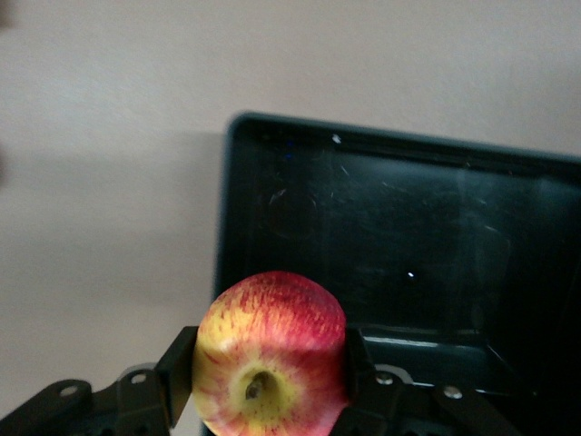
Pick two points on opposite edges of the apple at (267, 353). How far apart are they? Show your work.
Real span ≈ 5.7 cm
Opposite edges: (194, 353), (343, 353)
Apparent span = 343 - 194 = 149 px
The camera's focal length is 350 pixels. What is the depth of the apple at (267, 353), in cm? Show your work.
Depth = focal length · real span / apparent span = 350 · 5.7 / 149 = 13.4 cm
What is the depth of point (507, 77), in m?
0.286
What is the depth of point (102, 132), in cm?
29.9
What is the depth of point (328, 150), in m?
0.298
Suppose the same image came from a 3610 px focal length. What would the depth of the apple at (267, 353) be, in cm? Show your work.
Depth = focal length · real span / apparent span = 3610 · 5.7 / 149 = 138.1 cm
